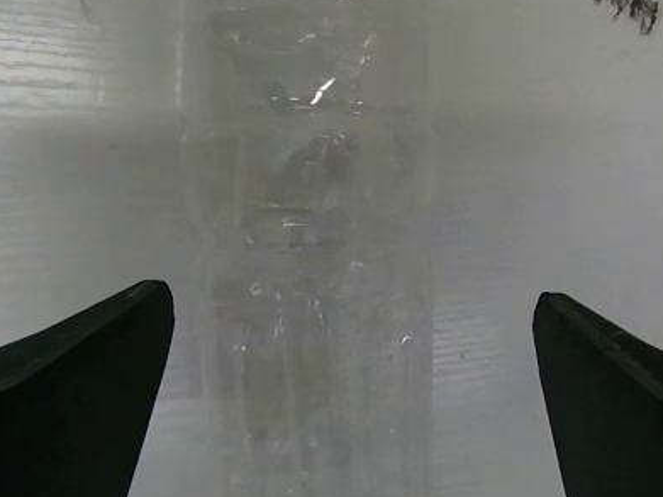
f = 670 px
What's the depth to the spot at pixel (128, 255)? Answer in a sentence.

The scene depth at the spot at pixel (128, 255) is 20.1cm.

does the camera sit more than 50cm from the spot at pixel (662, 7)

no

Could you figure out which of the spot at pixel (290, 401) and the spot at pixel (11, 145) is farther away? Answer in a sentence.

Ranking the spot at pixel (290, 401) and the spot at pixel (11, 145) by depth, the farther comes out as the spot at pixel (290, 401).

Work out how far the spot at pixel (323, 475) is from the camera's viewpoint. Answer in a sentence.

From the lens, the spot at pixel (323, 475) is about 23.8cm away.

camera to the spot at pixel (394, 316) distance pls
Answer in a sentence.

In camera coordinates, the spot at pixel (394, 316) has a depth of 22.8cm.

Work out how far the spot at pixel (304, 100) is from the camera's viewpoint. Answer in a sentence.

The camera is separated from the spot at pixel (304, 100) by 20.1cm.

